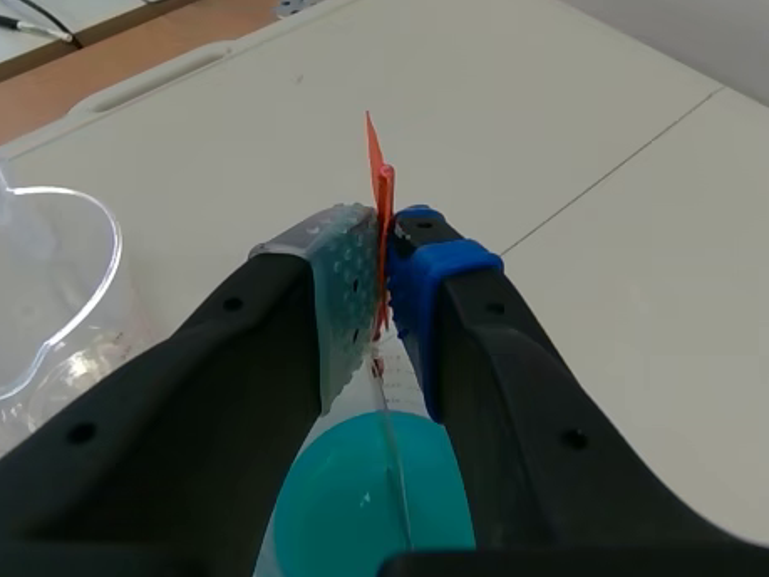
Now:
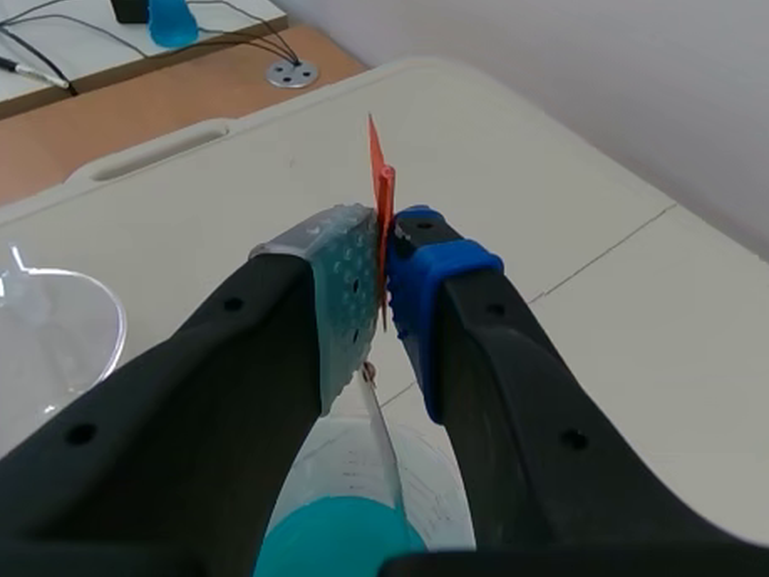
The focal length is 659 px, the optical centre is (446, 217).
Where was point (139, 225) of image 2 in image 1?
[142, 154]
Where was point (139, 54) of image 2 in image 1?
[142, 0]
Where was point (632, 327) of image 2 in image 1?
[679, 220]
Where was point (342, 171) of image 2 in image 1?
[353, 83]
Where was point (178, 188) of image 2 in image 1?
[180, 114]
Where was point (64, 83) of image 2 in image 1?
[67, 36]
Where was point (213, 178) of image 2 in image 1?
[216, 101]
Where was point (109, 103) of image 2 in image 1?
[115, 52]
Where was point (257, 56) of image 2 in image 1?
out of view
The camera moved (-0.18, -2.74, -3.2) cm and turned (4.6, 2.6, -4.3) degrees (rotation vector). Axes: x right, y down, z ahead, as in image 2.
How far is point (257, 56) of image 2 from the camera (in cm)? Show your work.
Same point in image 1: out of view, so can't triangulate
Depth by eye ≈ 98.6 cm
